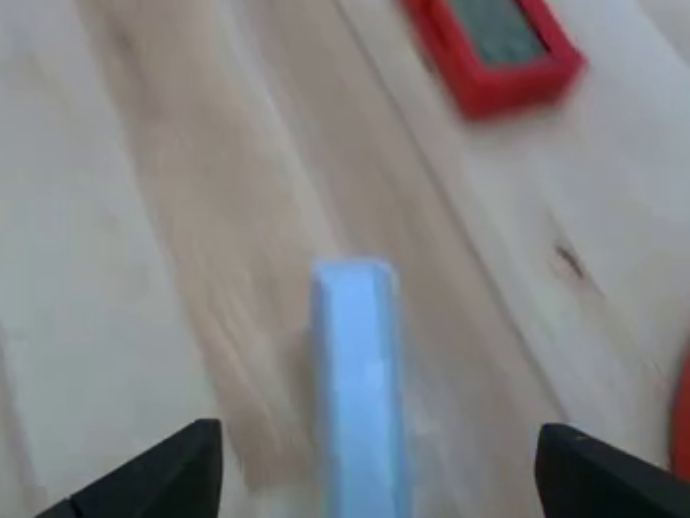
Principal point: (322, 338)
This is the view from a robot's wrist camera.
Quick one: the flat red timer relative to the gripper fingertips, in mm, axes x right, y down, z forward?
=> (39, -107, 79)
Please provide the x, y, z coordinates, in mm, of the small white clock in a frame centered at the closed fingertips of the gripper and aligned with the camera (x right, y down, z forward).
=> (-4, -4, 10)
